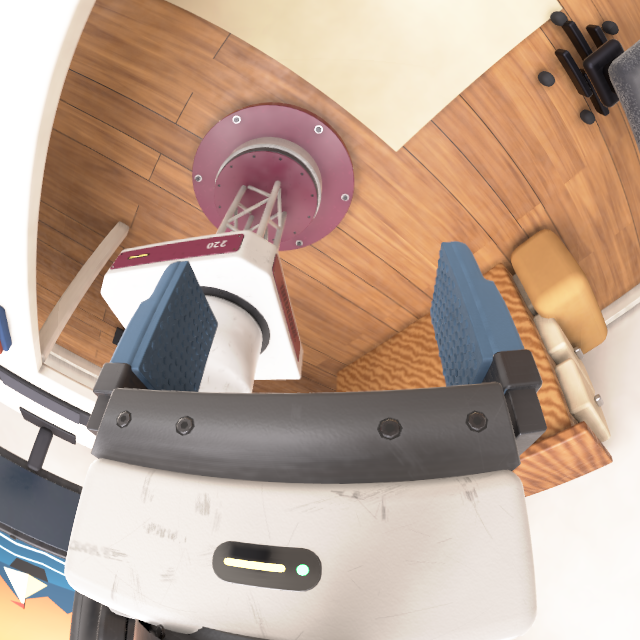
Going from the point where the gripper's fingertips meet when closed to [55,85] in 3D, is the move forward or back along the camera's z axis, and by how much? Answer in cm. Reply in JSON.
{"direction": "forward", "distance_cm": 10.9}

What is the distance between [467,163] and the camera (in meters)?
0.978

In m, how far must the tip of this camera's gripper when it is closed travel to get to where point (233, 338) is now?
0.393

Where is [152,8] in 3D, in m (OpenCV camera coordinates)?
(-0.506, -0.941, 0.596)

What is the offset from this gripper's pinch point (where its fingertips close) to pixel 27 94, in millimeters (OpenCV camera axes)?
(-351, -258, 91)

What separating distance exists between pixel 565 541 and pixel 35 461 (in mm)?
2511

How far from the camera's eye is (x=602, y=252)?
116.1 cm

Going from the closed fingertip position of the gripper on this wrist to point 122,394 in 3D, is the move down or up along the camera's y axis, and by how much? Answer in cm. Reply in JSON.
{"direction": "down", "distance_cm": 3.2}

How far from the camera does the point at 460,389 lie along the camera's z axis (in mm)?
64

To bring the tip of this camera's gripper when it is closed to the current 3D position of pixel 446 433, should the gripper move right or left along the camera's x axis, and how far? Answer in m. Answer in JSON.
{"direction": "right", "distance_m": 0.026}

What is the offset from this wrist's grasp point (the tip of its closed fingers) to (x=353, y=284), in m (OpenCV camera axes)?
(0.146, -0.140, 1.293)

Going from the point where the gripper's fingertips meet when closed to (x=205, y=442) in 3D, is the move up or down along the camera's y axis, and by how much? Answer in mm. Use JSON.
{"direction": "down", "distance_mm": 39}

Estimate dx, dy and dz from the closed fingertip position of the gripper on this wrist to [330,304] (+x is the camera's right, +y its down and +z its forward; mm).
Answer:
(50, -58, 1390)

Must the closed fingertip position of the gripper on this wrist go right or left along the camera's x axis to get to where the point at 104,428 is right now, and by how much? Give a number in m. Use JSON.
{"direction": "left", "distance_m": 0.051}

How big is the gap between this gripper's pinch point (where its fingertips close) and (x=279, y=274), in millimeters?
431

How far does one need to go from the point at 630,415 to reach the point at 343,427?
1.938 m

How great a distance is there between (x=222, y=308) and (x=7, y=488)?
1.385 m

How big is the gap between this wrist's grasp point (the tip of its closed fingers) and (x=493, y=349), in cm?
7.4

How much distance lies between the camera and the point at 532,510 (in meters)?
1.329

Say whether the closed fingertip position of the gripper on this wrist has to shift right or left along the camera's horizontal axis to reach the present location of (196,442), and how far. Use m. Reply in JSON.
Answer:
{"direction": "left", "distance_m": 0.024}
